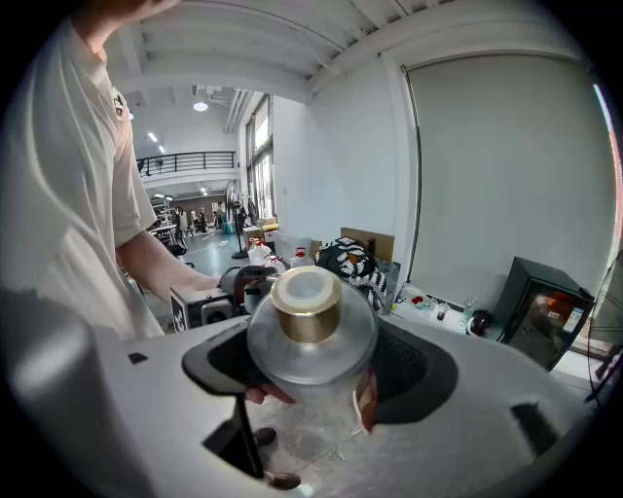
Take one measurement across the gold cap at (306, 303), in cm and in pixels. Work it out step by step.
True size ~ 4.3 cm
Opposite edges: (306, 266), (306, 342)
Size in pixels = 342 - 266 = 76 px
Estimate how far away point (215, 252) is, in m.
3.32
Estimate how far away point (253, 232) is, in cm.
303.1
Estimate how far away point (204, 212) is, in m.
5.49
